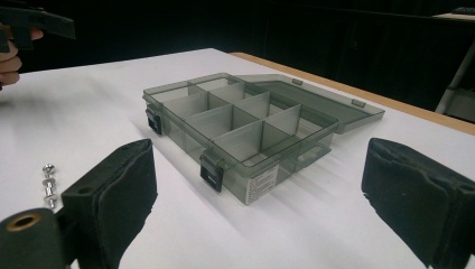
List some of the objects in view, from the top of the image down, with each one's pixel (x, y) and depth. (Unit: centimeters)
clear gray plastic organizer box: [247, 136], 23.6 cm
silver metal screw: [50, 198], 19.9 cm

